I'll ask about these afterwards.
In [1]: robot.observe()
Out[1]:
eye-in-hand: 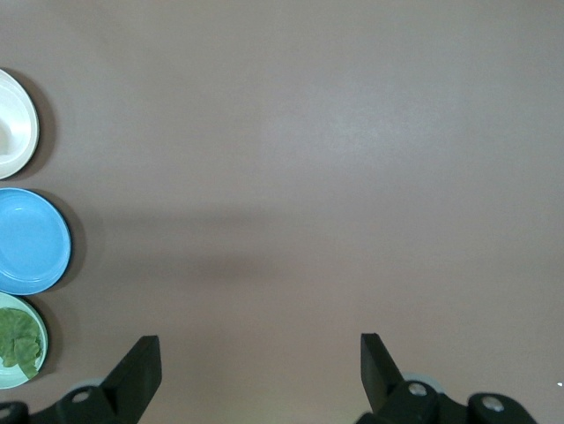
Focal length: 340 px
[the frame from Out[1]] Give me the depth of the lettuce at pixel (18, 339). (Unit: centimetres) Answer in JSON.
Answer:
{"result_cm": 64.0}
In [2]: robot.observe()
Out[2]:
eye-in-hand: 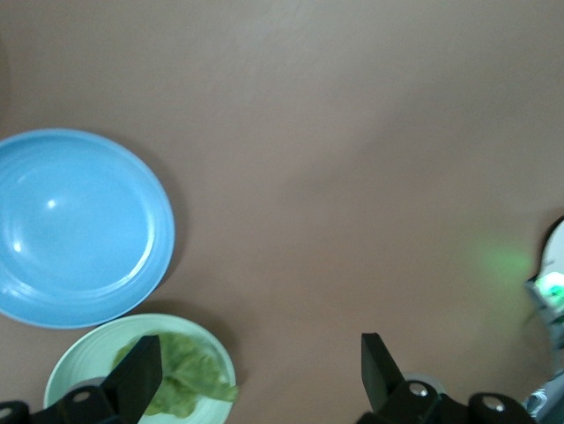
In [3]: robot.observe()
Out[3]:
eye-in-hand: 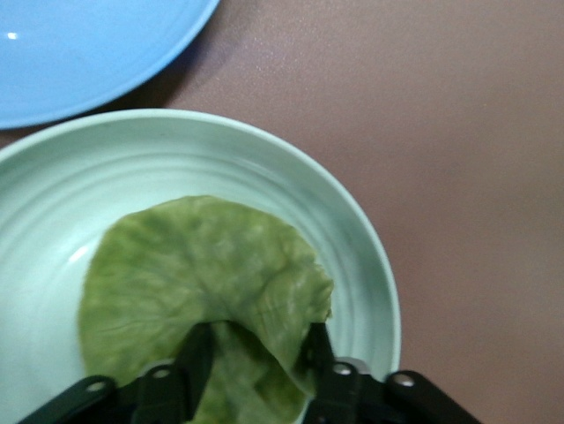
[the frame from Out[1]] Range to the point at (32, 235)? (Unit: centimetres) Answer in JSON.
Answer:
{"result_cm": 62.3}
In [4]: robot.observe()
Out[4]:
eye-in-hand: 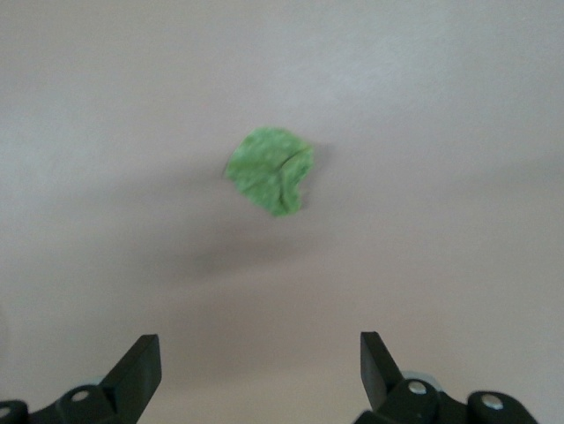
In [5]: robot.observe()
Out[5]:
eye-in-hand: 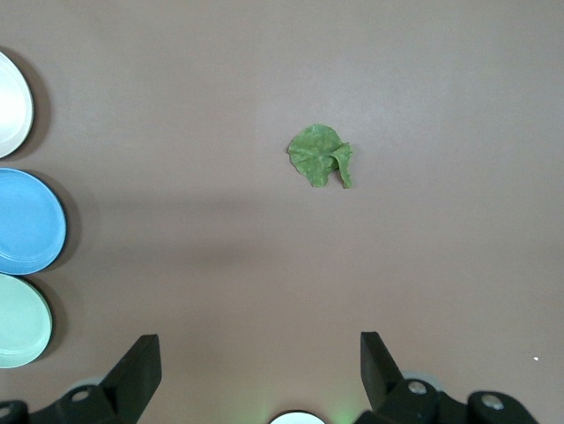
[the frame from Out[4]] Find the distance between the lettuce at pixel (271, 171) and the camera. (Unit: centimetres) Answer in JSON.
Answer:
{"result_cm": 40.4}
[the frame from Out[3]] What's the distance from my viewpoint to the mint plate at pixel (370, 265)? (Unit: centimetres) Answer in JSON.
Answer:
{"result_cm": 16.2}
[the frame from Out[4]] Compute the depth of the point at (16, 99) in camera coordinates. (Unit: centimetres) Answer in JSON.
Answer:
{"result_cm": 39.5}
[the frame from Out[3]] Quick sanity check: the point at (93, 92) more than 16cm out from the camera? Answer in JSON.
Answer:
{"result": false}
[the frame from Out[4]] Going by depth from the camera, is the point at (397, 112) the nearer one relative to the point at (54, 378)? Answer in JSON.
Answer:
{"result": true}
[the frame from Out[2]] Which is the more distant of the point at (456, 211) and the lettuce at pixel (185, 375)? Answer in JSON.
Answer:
{"result": "point at (456, 211)"}
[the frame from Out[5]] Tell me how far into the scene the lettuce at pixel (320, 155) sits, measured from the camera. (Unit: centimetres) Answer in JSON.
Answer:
{"result_cm": 60.2}
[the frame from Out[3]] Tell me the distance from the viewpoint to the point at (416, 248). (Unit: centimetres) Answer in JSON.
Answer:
{"result_cm": 18.4}
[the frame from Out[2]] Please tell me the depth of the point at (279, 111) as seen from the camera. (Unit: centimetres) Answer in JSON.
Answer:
{"result_cm": 38.2}
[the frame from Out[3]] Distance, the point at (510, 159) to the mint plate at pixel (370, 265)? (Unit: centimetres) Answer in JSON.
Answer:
{"result_cm": 11.2}
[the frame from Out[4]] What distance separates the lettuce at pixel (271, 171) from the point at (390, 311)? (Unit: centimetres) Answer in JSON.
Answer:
{"result_cm": 24.3}
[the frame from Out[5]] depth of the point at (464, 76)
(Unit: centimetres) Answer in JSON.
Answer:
{"result_cm": 58.0}
